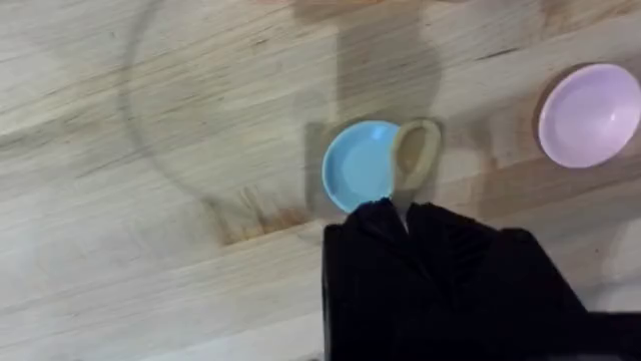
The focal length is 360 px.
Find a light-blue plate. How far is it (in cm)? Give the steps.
Pixel: (357, 160)
Opposite edges: (322, 162), (391, 168)
Apparent span = sqrt((391 - 322)^2 + (168 - 162)^2) = 69 px
True span ≈ 5.7 cm
Depth = focal length * true span / apparent span = 360 * 5.7 / 69 = 29.7 cm
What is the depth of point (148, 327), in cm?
33.7
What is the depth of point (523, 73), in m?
0.28
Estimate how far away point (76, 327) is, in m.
0.33
